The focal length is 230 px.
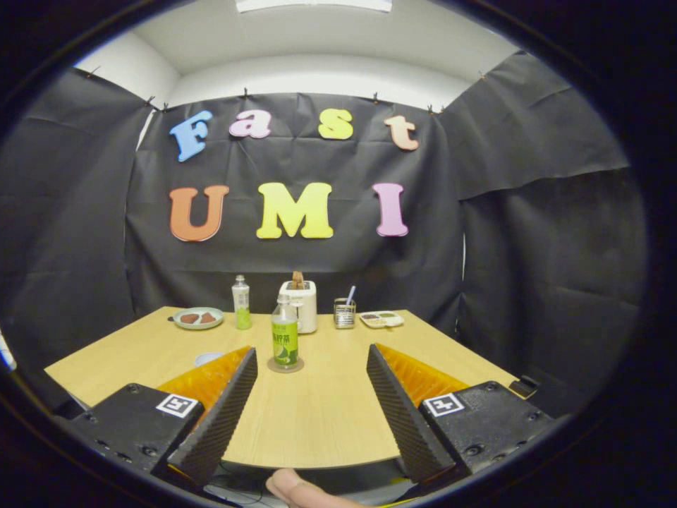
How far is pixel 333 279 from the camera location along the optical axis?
1.030 metres

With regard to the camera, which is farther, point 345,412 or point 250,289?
point 250,289

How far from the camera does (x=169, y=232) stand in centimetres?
86.6

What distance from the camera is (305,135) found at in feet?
3.391

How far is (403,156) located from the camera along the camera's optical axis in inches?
43.74

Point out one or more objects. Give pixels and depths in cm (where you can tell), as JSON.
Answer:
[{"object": "tray", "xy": [381, 319], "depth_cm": 83.4}, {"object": "white toaster", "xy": [305, 310], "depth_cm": 73.0}, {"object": "small holder", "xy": [344, 313], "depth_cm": 81.9}, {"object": "plate", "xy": [198, 318], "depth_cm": 71.5}, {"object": "bottle", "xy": [284, 330], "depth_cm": 48.1}, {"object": "square black-and-white marker tag", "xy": [177, 405]}]

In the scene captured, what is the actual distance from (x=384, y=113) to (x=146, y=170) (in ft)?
4.709

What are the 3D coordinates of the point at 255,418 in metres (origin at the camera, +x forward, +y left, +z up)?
(0.277, 0.136, -0.335)

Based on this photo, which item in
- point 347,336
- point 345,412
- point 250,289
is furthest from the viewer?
point 250,289

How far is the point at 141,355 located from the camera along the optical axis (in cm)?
36.0

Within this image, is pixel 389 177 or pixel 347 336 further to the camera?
pixel 389 177

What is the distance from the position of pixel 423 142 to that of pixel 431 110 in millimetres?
367

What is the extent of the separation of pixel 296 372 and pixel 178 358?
0.317 m

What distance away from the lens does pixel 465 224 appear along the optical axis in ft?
3.566

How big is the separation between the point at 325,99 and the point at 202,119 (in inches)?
28.83

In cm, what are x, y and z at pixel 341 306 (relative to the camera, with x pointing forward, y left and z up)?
(82.6, -1.4, -22.3)

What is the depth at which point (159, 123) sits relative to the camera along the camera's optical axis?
81.2 centimetres

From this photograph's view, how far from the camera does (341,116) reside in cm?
106.7
